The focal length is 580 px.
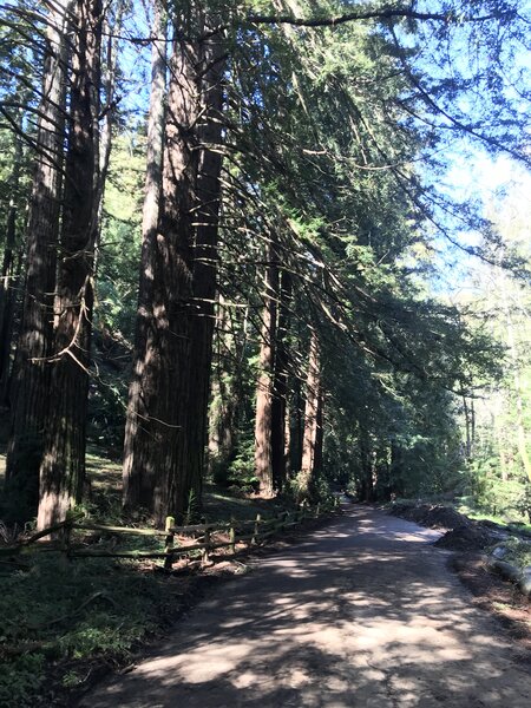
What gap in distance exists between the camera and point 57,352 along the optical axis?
29.8 ft

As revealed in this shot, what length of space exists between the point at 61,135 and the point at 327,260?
4490 mm

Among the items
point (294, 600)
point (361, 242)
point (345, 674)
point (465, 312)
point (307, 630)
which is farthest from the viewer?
point (361, 242)

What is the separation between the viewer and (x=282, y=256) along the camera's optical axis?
32.9ft

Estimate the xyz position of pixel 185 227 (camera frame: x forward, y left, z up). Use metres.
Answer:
(10.57, 1.45, 2.31)

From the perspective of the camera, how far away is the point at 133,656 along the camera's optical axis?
5457mm

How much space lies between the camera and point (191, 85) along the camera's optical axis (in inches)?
421

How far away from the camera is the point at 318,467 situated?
24.8m

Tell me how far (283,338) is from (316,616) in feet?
33.3

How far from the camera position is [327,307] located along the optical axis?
10.2 m

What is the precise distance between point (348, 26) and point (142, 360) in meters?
7.20

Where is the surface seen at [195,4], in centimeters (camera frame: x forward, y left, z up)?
(695, 84, 419)

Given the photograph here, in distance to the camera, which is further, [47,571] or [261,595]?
[261,595]

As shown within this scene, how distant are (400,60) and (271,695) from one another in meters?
10.4

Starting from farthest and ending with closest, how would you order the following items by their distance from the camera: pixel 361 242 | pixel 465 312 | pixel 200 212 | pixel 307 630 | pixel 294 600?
pixel 361 242 > pixel 465 312 > pixel 200 212 > pixel 294 600 > pixel 307 630

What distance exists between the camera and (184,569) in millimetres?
8727

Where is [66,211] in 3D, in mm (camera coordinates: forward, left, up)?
(9328, 3194, 2284)

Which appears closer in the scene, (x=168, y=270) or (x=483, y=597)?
(x=483, y=597)

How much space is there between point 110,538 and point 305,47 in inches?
307

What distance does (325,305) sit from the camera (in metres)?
10.2

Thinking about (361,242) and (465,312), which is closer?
(465,312)

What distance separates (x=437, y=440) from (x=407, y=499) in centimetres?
406

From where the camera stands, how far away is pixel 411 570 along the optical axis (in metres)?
10.3
